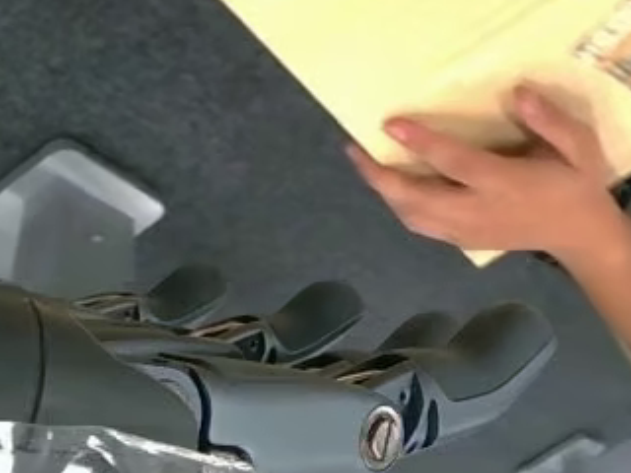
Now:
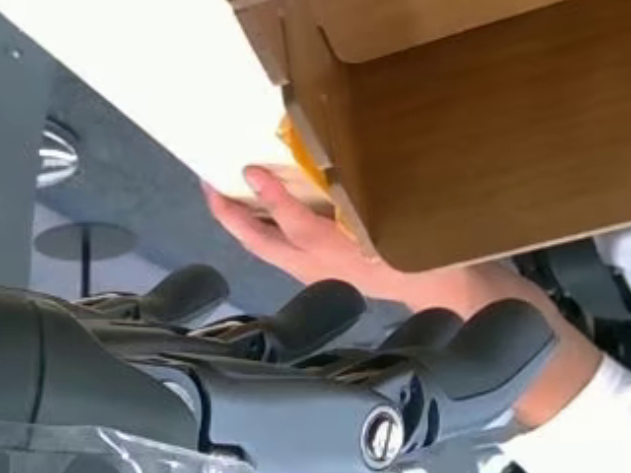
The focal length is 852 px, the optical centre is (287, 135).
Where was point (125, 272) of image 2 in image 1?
hidden
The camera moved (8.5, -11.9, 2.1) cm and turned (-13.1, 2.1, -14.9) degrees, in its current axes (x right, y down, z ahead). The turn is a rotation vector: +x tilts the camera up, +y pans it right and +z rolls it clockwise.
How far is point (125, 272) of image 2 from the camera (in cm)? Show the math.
In image 1: hidden, so can't triangulate
Depth: about 290.6 cm
